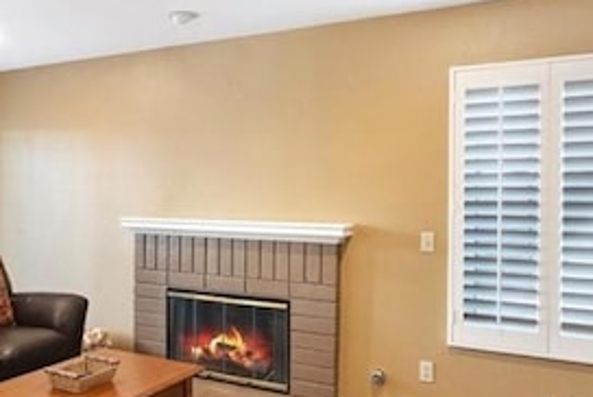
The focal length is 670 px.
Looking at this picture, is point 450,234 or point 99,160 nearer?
point 450,234

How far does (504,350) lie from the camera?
3.94m

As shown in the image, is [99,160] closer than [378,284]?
No

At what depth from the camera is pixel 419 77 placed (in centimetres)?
412

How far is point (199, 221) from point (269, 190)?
53 cm

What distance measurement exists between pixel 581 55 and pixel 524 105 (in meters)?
0.35

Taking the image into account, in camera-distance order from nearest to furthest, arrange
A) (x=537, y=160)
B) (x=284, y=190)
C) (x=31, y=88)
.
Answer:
(x=537, y=160) → (x=284, y=190) → (x=31, y=88)

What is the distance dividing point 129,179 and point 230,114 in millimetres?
998

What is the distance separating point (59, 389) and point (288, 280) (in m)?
1.78

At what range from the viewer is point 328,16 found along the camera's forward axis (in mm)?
4179

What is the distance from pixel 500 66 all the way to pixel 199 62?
196cm

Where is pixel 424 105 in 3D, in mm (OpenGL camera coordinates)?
(699, 540, -4117)

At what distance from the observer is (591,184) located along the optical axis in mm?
3726

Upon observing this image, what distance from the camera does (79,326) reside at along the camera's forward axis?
429 cm

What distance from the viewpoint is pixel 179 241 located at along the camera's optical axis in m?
4.70

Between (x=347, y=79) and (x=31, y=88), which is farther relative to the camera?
(x=31, y=88)

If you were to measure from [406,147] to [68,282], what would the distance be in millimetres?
2910

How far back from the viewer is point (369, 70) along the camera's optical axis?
13.9 feet

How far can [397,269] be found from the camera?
4.18 metres

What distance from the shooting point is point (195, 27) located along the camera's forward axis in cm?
430

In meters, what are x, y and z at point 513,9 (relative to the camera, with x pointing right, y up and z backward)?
(1.12, 1.02, -3.92)

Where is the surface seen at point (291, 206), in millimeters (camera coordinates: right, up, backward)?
(-61, -47, -4487)

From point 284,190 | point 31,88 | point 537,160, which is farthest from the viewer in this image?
point 31,88
